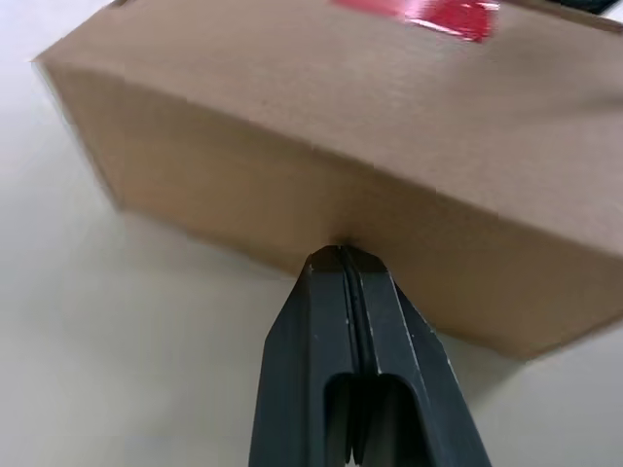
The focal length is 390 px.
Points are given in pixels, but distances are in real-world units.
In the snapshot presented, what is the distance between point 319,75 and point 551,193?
0.055 m

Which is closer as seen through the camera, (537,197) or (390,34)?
(537,197)

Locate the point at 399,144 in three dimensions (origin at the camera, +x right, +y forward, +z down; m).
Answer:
(0.018, 0.076, -0.018)

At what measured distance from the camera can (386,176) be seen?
0.072 m

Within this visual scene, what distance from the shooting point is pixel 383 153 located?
74 mm

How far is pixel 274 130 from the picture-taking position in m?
0.073

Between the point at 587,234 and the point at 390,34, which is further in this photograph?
the point at 390,34

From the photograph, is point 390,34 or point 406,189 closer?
point 406,189

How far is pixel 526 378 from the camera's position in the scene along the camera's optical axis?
109 millimetres

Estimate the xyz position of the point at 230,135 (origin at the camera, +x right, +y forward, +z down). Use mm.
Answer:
(-16, 78, -20)

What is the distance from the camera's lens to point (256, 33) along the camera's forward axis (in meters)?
0.094

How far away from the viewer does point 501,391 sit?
107 millimetres

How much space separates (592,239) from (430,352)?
0.039 metres

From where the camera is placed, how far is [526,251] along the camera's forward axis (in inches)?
2.93

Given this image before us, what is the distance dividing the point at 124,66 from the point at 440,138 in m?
0.067

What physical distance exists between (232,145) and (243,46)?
27mm

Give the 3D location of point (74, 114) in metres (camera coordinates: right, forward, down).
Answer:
(-0.057, 0.091, -0.029)

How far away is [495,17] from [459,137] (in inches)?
2.56

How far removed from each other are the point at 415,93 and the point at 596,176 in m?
0.042

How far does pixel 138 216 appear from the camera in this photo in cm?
12.5

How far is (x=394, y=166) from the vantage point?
0.072 m
